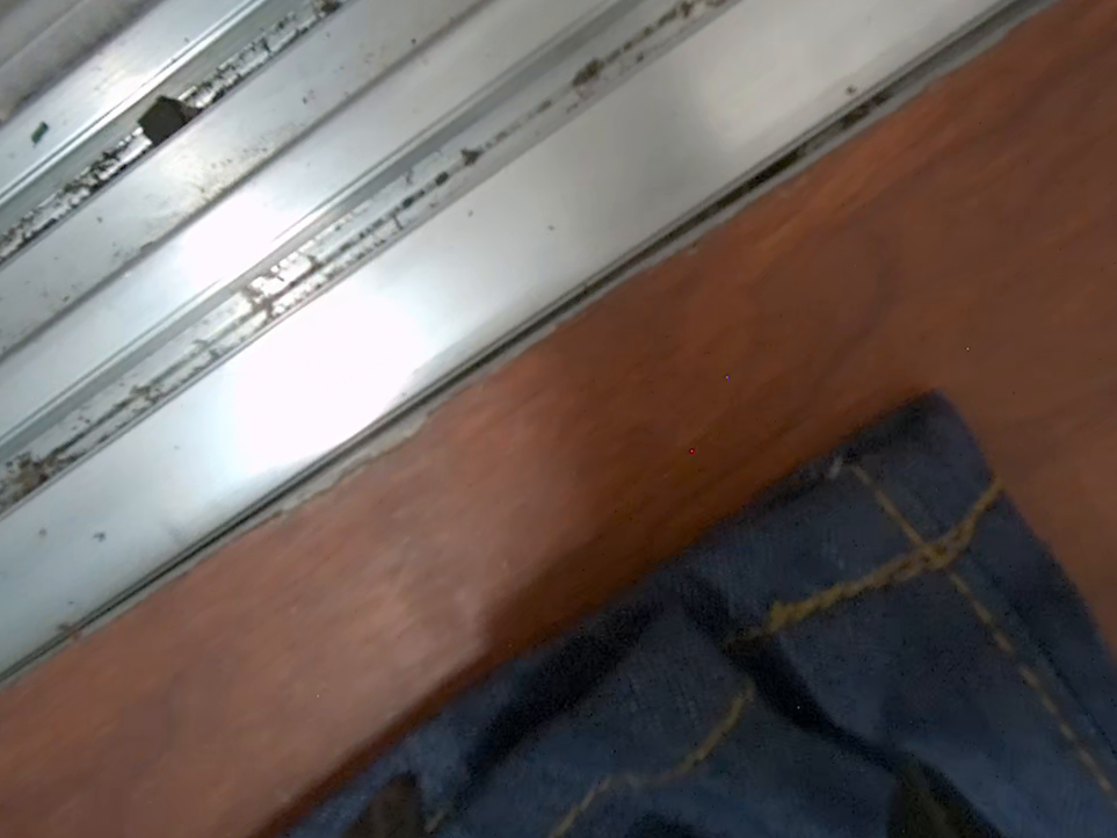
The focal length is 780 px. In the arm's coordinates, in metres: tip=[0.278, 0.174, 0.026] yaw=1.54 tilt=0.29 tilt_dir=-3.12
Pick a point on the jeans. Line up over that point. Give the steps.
Jeans: at (653, 784)
Going straight down, the gripper lands at: (655, 762)
Error right in the picture ≈ 0.000 m
Error up in the picture ≈ -0.003 m
Picture right, in the arm's axes = (cos(yaw), sin(yaw)) = (cos(1.54), sin(1.54)) = (0.031, 1.000)
Picture up, in the arm's axes = (-sin(yaw), cos(yaw)) = (-1.000, 0.031)
Move = error right * picture right + error up * picture up = 0.000 * (0.031, 1.000) + (-0.003) * (-1.000, 0.031) = (0.003, 0.000) m
New position = tip + move = (0.278, 0.174) + (0.003, 0.000) = (0.281, 0.174) m
Distance to move = sqrt(0.003^2 + 0.000^2) = 0.003 m
Lined up before moving (within 0.02 m)? 0.003 < 0.02, so yes
